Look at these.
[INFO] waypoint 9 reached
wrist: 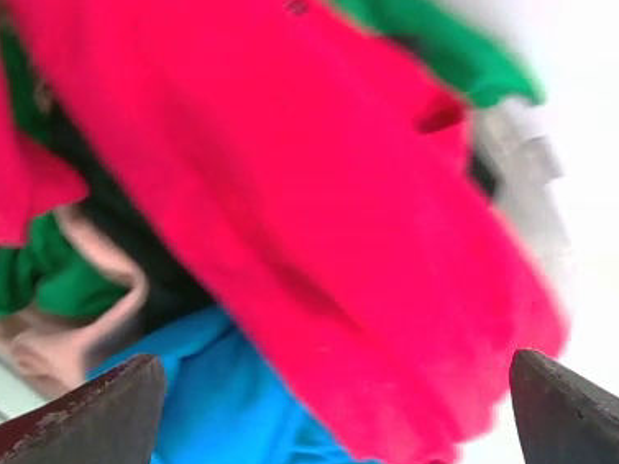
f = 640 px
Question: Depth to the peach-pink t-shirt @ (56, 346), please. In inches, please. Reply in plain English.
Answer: The peach-pink t-shirt @ (56, 346) is at a depth of 9 inches.

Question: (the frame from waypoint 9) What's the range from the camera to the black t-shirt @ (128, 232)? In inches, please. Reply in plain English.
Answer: The camera sees the black t-shirt @ (128, 232) at a depth of 9 inches.

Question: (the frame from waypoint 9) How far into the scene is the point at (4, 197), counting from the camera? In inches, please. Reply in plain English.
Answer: In camera coordinates, the point at (4, 197) has a depth of 8 inches.

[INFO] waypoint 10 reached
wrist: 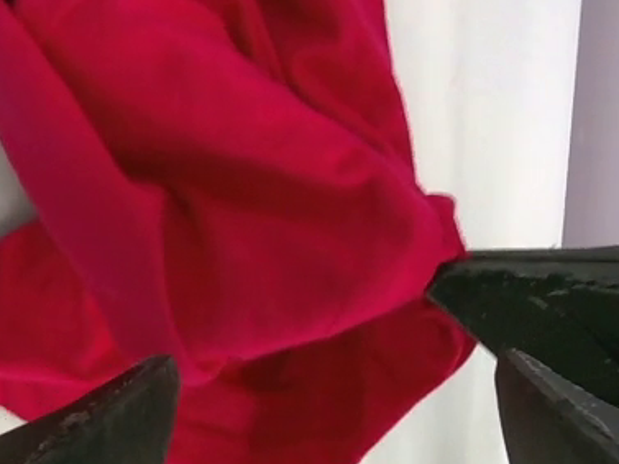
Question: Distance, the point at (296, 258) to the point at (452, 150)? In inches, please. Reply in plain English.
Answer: The 3D distance between the point at (296, 258) and the point at (452, 150) comes to 11 inches.

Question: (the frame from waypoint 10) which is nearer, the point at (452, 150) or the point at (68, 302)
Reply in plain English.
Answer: In the comparison between the point at (452, 150) and the point at (68, 302), the closer to the camera is the point at (68, 302).

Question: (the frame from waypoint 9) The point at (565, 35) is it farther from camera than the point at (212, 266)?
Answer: Yes

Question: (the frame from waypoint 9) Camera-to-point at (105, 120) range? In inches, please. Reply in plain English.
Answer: The depth at the point at (105, 120) is 8 inches.

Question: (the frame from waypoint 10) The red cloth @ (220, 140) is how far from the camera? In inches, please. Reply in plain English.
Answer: The red cloth @ (220, 140) is at a depth of 7 inches.

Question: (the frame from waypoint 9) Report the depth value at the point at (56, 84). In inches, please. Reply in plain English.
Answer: The estimated depth of the point at (56, 84) from the camera is 9 inches.

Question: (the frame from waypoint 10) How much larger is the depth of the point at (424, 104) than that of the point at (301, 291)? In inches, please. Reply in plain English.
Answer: Subtracting the depth of the point at (301, 291) from that of the point at (424, 104) gives 9 inches.

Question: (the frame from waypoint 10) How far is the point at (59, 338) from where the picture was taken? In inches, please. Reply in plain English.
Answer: From where the picture was taken, the point at (59, 338) is about 8 inches away.

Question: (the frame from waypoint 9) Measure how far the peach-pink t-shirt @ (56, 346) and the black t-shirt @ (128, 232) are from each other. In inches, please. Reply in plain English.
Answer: The estimated distance from the black t-shirt @ (128, 232) to the peach-pink t-shirt @ (56, 346) is 2 inches.

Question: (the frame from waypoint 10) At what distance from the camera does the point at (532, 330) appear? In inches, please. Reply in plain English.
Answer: The point at (532, 330) sits 7 inches from the camera.

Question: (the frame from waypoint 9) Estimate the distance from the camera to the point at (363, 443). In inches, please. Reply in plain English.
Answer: The photo places the point at (363, 443) at a depth of 9 inches.

